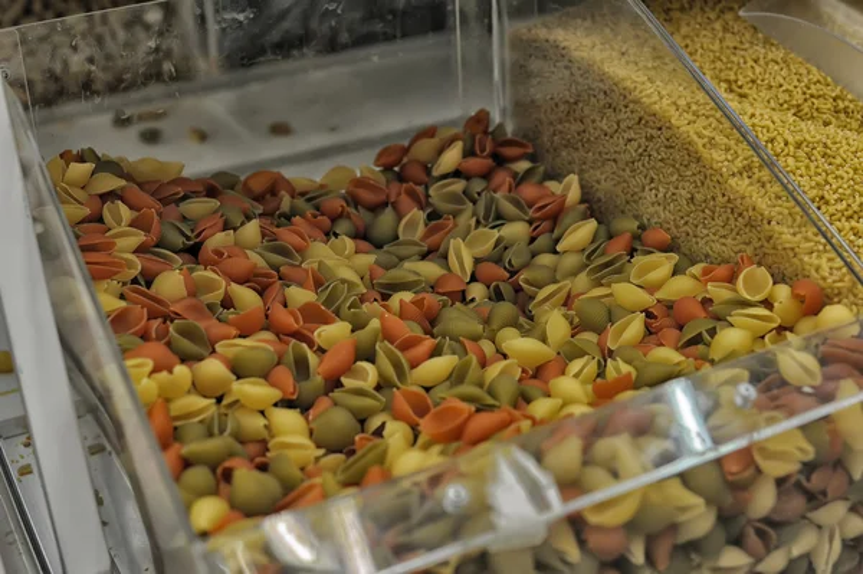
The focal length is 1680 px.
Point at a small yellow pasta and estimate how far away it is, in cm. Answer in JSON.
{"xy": [783, 453], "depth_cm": 75.1}
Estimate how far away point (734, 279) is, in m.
0.906
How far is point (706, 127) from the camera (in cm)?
94.8
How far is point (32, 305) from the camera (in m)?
0.799
